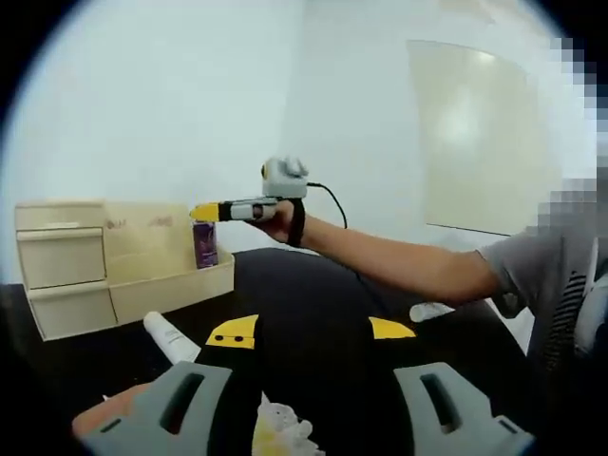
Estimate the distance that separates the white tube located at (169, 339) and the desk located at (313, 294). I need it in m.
approx. 0.259 m
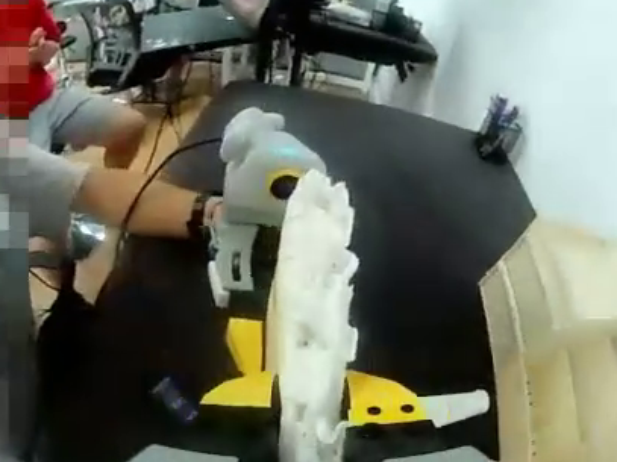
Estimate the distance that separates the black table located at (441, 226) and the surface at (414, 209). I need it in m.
approx. 0.050 m
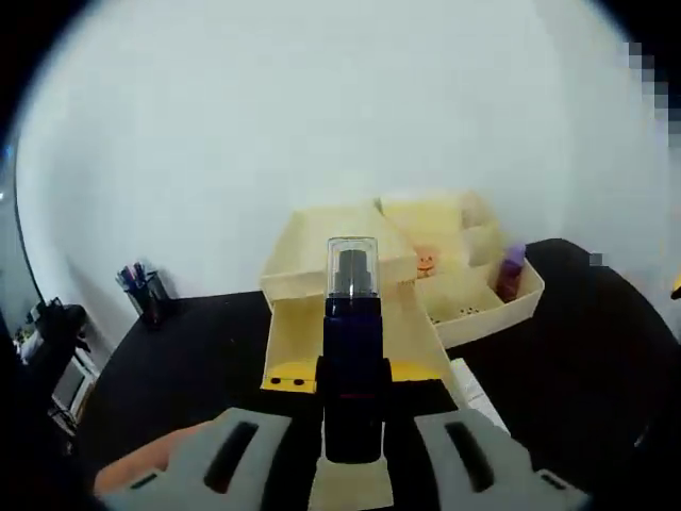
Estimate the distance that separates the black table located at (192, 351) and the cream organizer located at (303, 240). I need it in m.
approx. 0.271 m
